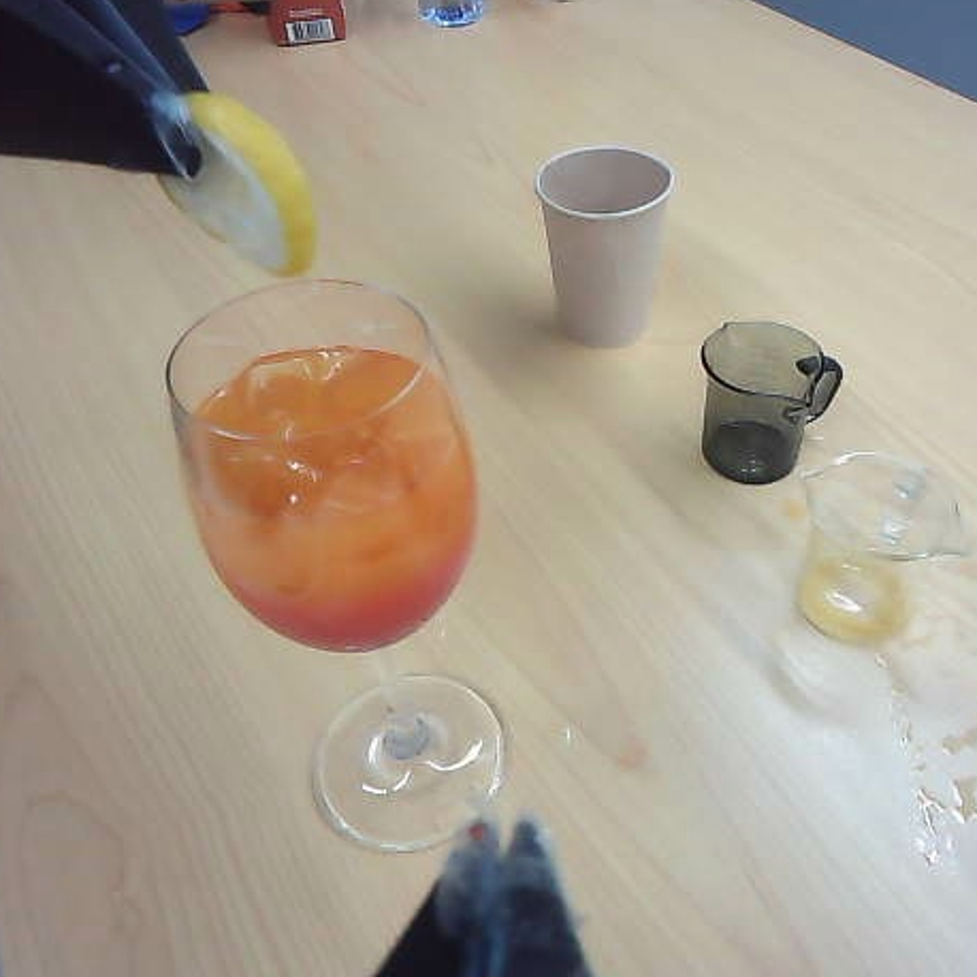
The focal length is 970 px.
The remaining forward travel before the fingers are even with the lemon slice is 0.157m.
The lemon slice lies to the gripper's left.
